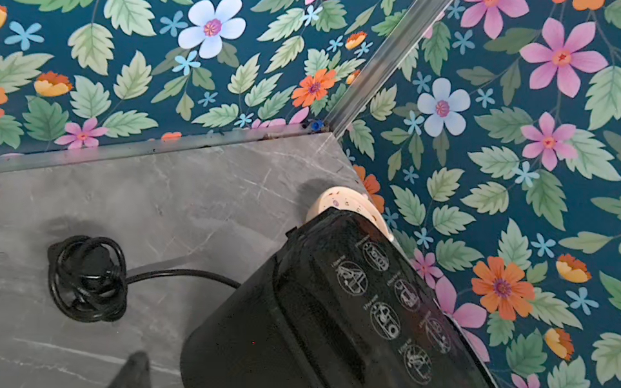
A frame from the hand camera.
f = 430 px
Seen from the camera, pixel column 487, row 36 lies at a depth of 634 millimetres.
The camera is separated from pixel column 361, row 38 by 672 millimetres.
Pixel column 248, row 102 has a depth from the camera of 659 millimetres.
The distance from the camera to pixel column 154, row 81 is 512 millimetres.
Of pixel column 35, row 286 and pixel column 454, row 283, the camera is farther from pixel column 454, row 283.
